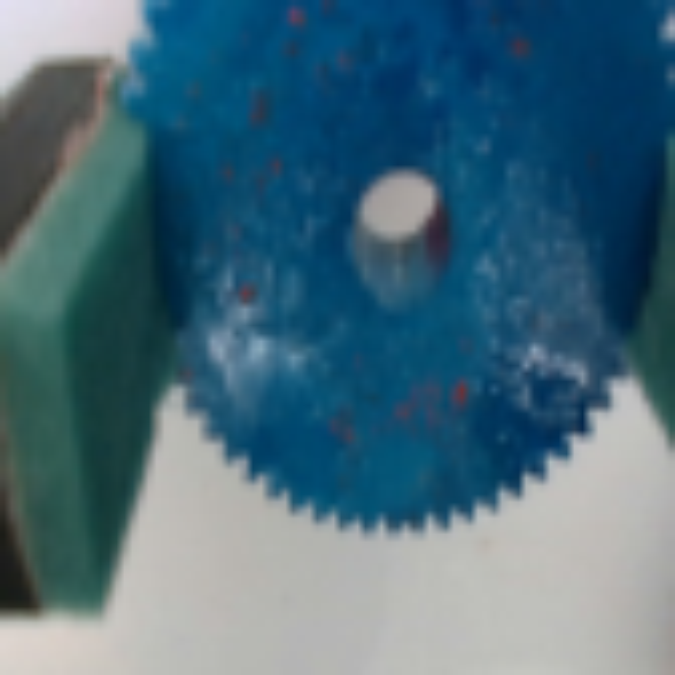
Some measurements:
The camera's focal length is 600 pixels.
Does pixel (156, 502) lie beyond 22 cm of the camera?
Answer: yes
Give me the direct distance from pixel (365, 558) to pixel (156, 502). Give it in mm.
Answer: 136 mm
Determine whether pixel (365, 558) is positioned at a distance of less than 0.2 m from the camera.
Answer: no
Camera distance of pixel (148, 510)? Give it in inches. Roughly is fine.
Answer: 14 in
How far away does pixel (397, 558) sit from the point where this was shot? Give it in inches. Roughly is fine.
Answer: 15 in
